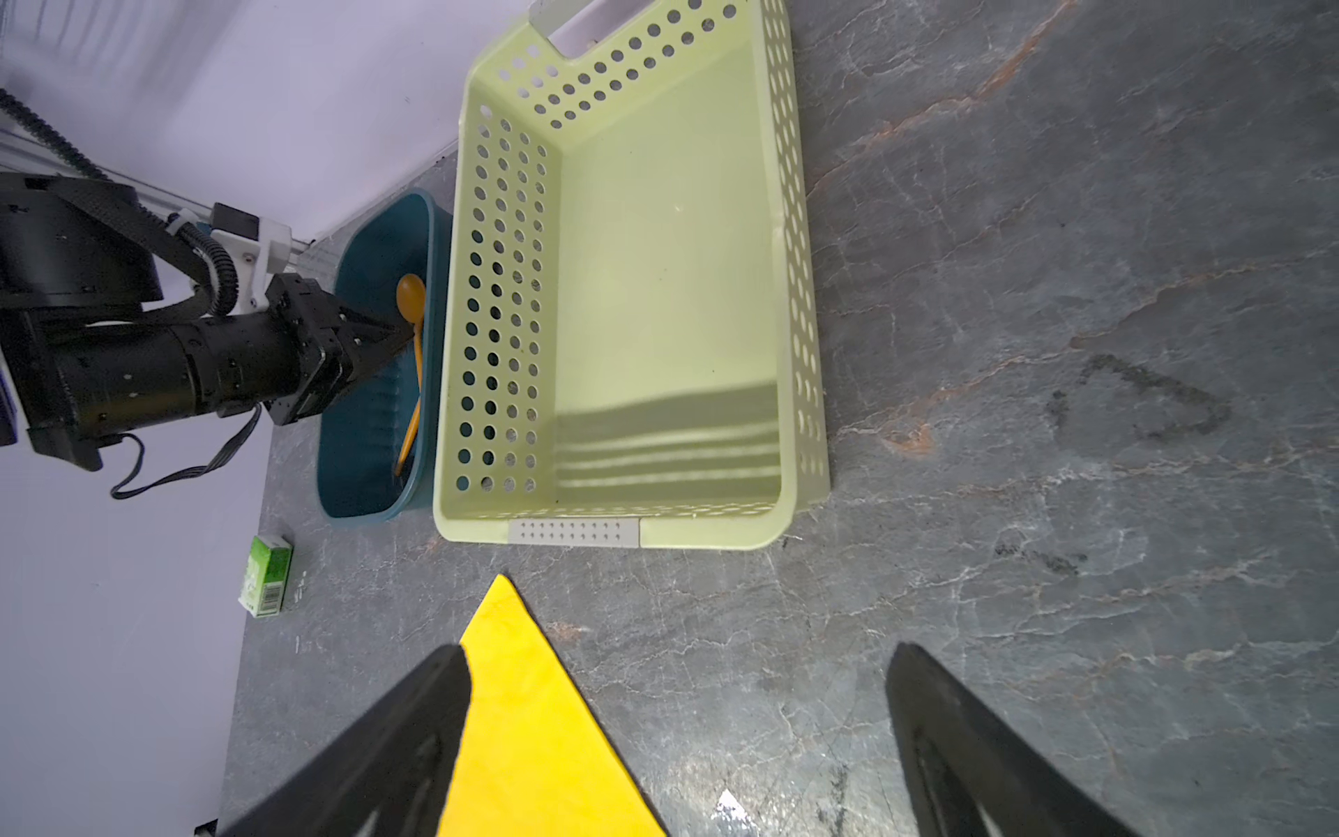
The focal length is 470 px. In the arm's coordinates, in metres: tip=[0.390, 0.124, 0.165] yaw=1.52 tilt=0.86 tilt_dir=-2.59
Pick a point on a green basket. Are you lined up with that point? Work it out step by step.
Green basket: at (630, 425)
Where the gripper would land if lowered straight down: (852, 578)
Offset right in the picture: about -0.128 m
Offset up in the picture: about 0.080 m
Picture right, in the arm's axes = (cos(yaw), sin(yaw)) = (cos(1.52), sin(1.52)) = (0.051, 0.999)
Picture up, in the arm's axes = (-sin(yaw), cos(yaw)) = (-0.999, 0.051)
Move = offset right * picture right + offset up * picture up = -0.128 * (0.051, 0.999) + 0.080 * (-0.999, 0.051) = (-0.086, -0.124) m
Target = tip + move = (0.390, 0.124) + (-0.086, -0.124) = (0.304, 0.000) m
Length of the move = sqrt((-0.086)^2 + (-0.124)^2) = 0.151 m
Lined up (within 0.02 m)? 0.151 >= 0.02, so no
